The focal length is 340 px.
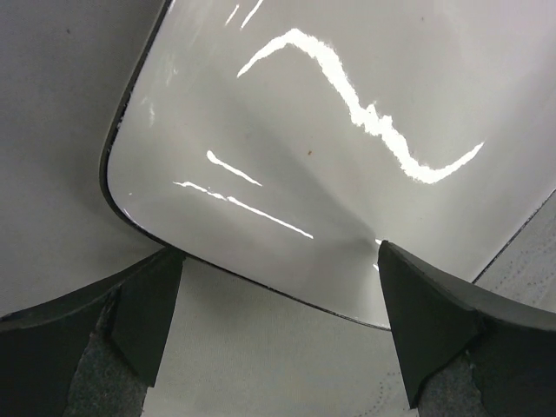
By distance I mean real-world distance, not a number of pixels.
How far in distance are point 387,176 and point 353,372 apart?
0.408 ft

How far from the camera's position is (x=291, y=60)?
12.0cm

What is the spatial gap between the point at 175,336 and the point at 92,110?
0.11 m

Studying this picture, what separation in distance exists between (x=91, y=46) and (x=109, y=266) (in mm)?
89

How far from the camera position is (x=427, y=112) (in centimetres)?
13.5

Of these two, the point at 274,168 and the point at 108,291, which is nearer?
the point at 108,291

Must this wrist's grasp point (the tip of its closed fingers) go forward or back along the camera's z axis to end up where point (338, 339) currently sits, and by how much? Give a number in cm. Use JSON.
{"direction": "forward", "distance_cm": 4.0}

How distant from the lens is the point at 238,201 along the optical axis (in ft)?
0.45

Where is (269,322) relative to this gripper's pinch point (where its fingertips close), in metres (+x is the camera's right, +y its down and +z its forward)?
(-0.005, 0.040, 0.028)

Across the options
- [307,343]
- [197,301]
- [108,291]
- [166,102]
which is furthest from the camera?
[307,343]

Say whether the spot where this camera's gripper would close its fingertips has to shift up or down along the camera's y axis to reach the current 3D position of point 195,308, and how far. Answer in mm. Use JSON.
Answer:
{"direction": "down", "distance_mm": 30}

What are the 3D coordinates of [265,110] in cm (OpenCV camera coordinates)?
(-0.6, -3.6, 12.5)

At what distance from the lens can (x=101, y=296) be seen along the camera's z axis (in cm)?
8.8

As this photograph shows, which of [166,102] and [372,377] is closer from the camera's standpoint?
[166,102]

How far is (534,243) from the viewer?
0.603ft

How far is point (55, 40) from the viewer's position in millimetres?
114

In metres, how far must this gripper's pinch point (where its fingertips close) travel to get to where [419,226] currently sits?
0.07

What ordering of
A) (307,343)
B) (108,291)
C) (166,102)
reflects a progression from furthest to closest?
(307,343) → (166,102) → (108,291)

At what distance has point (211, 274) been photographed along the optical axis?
16.0 centimetres

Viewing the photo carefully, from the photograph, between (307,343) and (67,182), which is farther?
(307,343)

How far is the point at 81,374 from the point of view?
0.07 metres

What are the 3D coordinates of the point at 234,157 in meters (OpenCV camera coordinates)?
(-0.019, -0.020, 0.130)

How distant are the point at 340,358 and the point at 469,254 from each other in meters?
0.09

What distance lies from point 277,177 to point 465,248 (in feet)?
0.34

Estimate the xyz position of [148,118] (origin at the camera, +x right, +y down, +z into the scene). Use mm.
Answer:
(-47, -32, 119)

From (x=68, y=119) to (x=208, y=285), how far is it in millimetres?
91

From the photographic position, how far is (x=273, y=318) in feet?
0.58
